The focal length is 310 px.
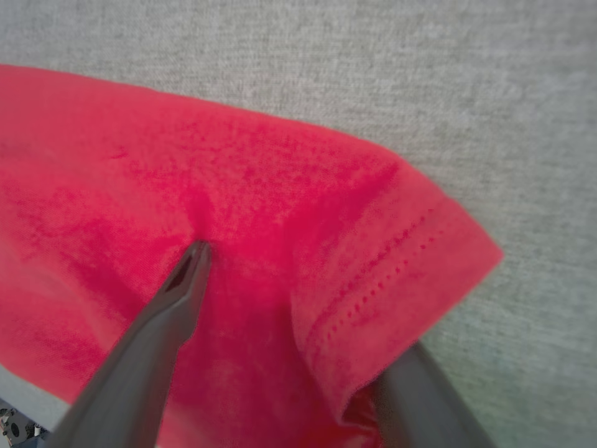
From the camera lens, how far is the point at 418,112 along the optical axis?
0.278 ft

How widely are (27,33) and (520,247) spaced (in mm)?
201

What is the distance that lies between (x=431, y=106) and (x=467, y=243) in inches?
1.44

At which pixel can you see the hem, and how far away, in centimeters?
(389, 267), 8.2 centimeters

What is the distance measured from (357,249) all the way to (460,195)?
0.030 meters

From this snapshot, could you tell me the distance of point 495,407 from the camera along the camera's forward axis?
0.091 meters

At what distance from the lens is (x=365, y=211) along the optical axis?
0.286ft

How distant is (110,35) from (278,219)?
0.314ft

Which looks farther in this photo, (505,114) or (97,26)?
(97,26)

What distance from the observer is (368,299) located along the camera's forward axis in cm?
8.2

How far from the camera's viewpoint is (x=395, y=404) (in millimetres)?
66

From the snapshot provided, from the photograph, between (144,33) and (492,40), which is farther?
(144,33)

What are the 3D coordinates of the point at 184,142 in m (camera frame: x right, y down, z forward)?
(-0.039, -0.028, 0.099)

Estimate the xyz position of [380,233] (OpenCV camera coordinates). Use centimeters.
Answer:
(2.2, 0.3, 8.4)

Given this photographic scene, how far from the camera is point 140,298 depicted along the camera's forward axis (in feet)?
0.381

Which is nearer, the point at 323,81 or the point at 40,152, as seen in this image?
the point at 323,81

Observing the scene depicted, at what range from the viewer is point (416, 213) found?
8.3 centimetres

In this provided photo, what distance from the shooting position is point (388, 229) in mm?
84
